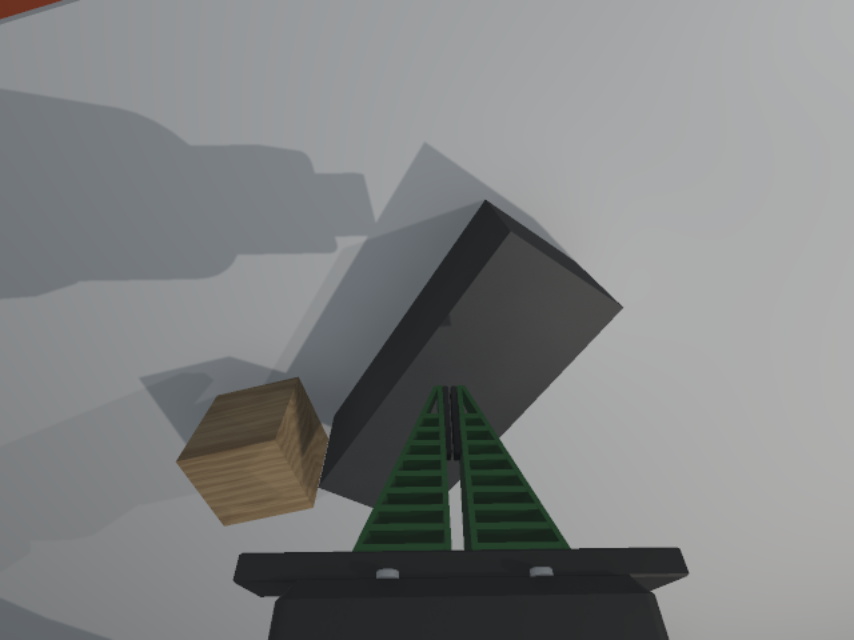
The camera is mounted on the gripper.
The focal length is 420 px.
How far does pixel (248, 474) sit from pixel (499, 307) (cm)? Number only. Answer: 15
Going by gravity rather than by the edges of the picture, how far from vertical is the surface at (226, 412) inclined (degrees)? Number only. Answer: 0
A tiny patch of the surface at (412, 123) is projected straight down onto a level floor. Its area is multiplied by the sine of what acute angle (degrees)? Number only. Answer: 90
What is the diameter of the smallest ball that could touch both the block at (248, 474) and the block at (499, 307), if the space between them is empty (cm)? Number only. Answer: 1
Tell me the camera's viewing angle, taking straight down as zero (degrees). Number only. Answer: 28
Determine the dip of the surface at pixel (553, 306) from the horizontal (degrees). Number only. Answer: 0
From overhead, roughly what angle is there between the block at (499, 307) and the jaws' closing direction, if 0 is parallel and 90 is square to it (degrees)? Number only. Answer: 57
